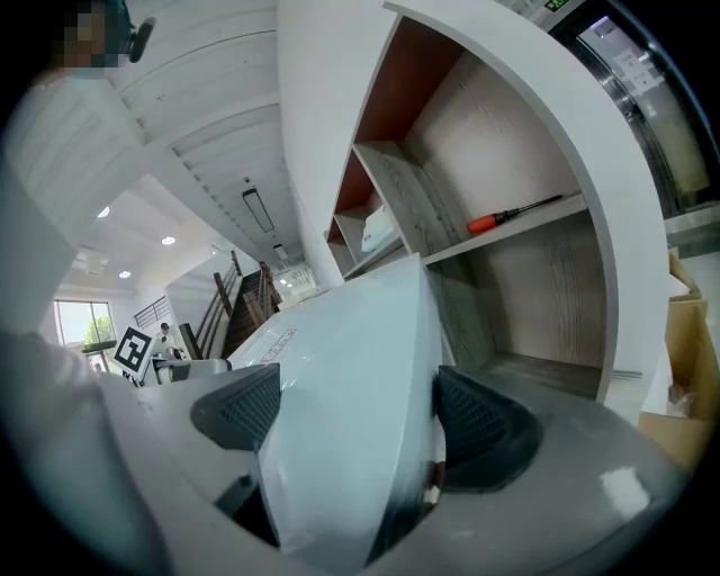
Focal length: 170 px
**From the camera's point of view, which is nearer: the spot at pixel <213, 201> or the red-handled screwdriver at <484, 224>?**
the red-handled screwdriver at <484, 224>

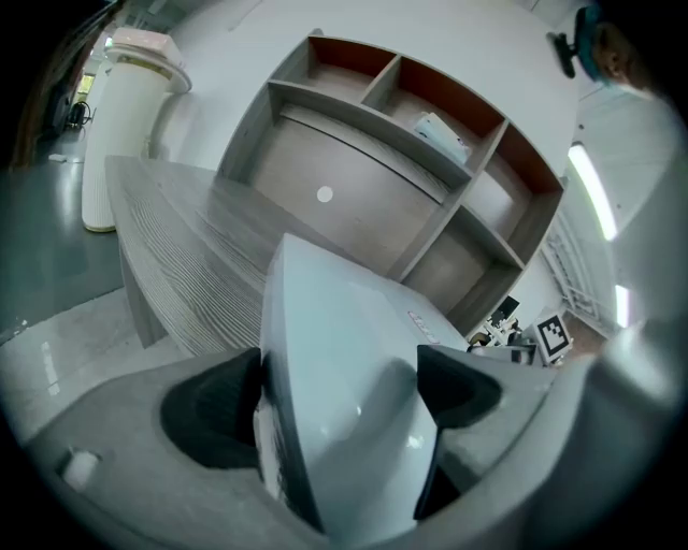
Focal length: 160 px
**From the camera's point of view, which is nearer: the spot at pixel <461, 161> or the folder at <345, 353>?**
the folder at <345, 353>

